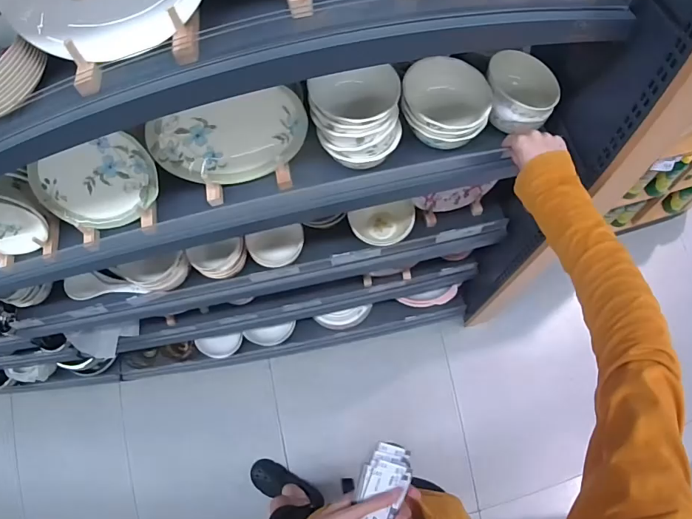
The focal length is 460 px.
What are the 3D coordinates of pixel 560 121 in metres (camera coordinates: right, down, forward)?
(0.342, -0.215, 0.636)

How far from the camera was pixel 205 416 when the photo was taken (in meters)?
1.46

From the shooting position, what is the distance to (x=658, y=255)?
1.66 m

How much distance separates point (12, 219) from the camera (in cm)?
60.2

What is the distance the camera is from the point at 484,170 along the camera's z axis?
717 mm

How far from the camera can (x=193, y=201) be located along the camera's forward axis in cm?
64.7

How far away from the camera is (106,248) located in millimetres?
649

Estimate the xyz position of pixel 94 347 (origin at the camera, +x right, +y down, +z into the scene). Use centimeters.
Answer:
(-70.9, 25.4, 112.7)

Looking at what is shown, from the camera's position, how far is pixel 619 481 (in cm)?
25.1

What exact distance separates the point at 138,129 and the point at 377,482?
0.50 metres

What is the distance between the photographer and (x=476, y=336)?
1.55 metres

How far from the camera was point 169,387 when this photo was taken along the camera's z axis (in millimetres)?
1462

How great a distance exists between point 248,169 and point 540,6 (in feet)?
1.46

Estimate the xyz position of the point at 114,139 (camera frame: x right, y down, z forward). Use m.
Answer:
(-0.312, -0.162, 0.542)

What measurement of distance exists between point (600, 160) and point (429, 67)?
0.927 feet

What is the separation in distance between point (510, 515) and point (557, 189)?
4.314ft
